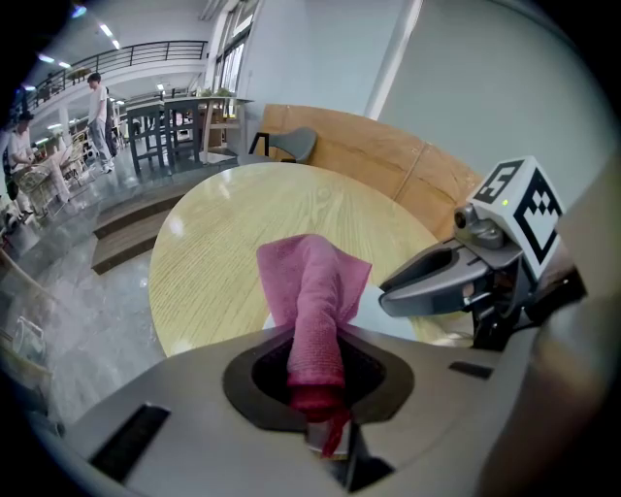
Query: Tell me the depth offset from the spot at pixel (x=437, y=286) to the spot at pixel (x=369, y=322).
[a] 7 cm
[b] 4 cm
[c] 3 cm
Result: [b]
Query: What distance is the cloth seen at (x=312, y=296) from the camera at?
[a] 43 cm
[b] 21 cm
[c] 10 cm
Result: [c]
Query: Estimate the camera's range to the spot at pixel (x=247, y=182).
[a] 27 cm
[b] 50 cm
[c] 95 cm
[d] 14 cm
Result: [a]
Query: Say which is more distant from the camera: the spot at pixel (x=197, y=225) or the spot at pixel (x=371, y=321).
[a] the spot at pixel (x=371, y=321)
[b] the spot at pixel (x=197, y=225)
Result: [b]
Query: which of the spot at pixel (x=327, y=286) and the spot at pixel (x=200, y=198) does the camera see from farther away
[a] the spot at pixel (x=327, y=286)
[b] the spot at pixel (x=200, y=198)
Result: [b]
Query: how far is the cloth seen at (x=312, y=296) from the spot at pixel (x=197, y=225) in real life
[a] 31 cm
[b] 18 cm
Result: [b]
